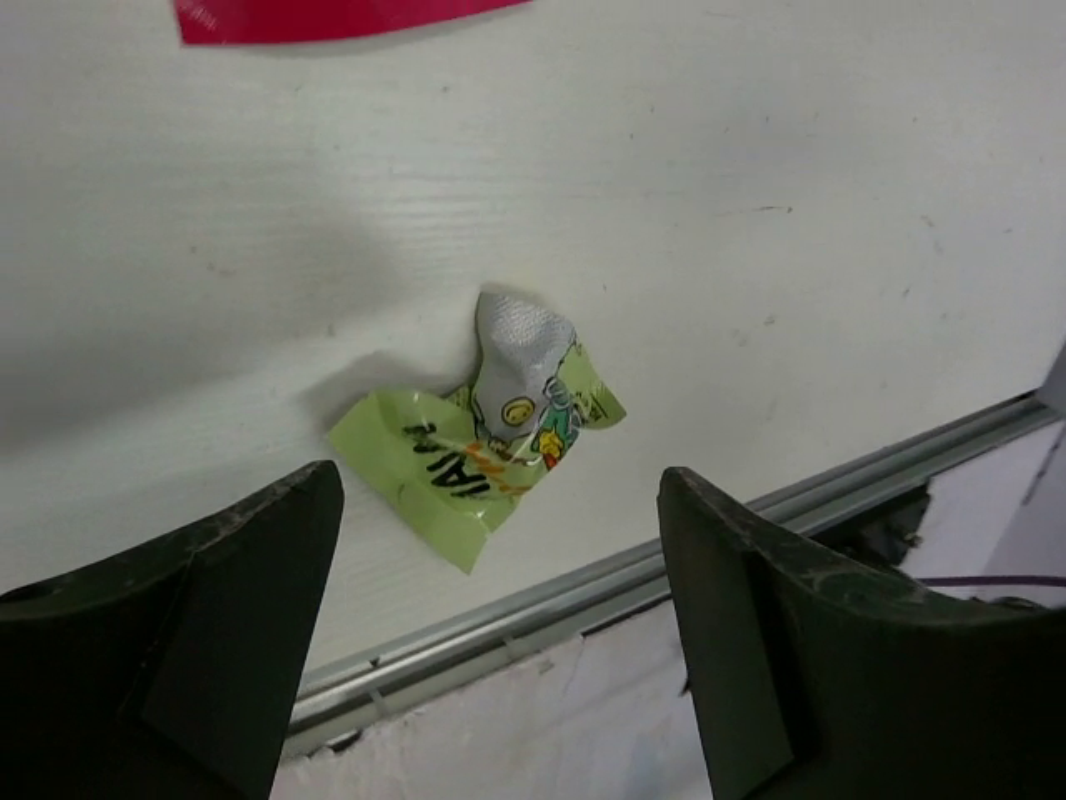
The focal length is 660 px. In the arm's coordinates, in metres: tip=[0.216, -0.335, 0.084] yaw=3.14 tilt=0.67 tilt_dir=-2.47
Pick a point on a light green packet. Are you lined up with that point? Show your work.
Light green packet: at (483, 425)
Going straight down, the gripper lands at: (405, 389)
Gap right in the picture ≈ 0.023 m
Gap up in the picture ≈ -0.016 m
Picture right, in the arm's axes = (cos(yaw), sin(yaw)) = (cos(3.14), sin(3.14)) = (-1.000, 0.002)
Picture up, in the arm's axes = (-sin(yaw), cos(yaw)) = (-0.002, -1.000)
Move = gap right × picture right + gap up × picture up = 0.023 × (-1.000, 0.002) + (-0.016) × (-0.002, -1.000) = (-0.023, 0.016) m
New position = tip + move = (0.216, -0.335) + (-0.023, 0.016) = (0.193, -0.319) m
Length of the move = √((-0.023)² + 0.016²) = 0.028 m
Lined up (within 0.02 m)? 0.028 ≥ 0.02, so no
